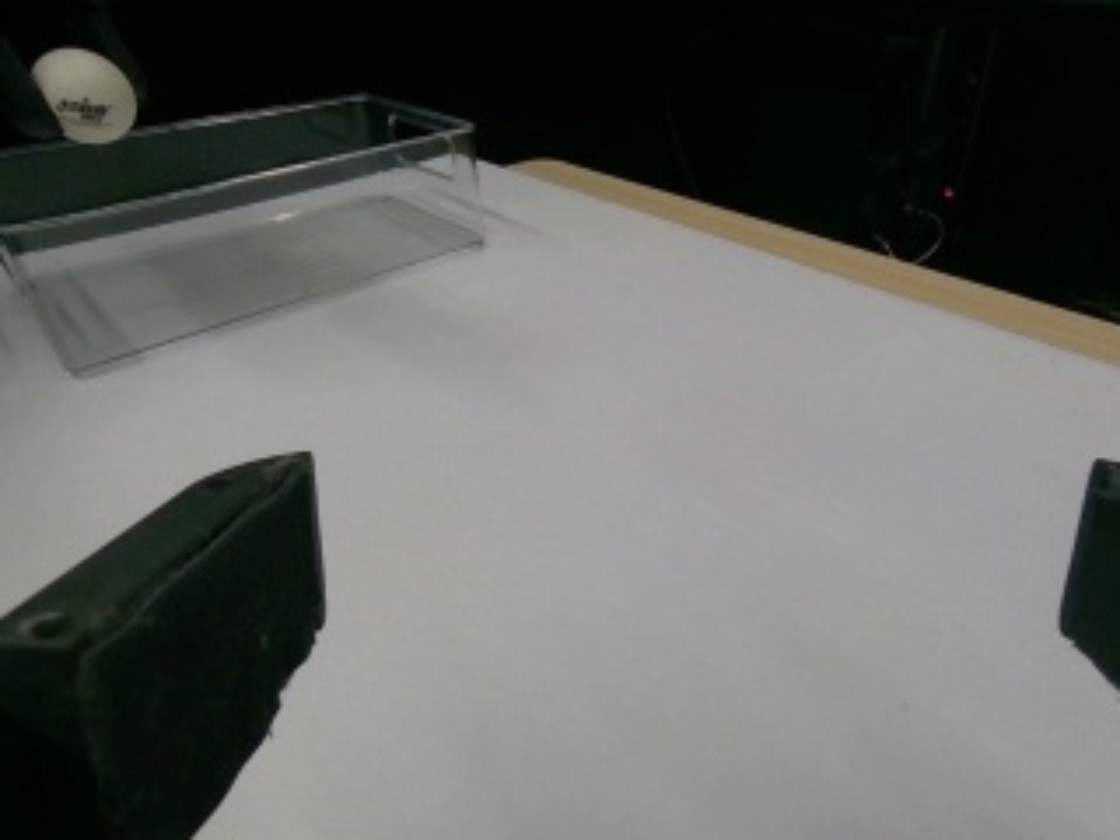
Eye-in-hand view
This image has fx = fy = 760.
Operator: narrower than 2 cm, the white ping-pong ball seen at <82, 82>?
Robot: No.
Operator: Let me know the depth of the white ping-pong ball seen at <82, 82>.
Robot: 13.3 in.
